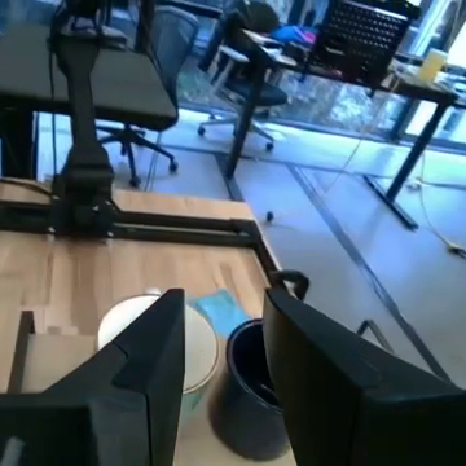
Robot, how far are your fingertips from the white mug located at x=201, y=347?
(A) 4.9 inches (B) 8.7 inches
(B)
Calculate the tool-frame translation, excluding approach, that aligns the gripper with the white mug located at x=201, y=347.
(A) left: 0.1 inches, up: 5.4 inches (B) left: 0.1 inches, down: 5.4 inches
(B)
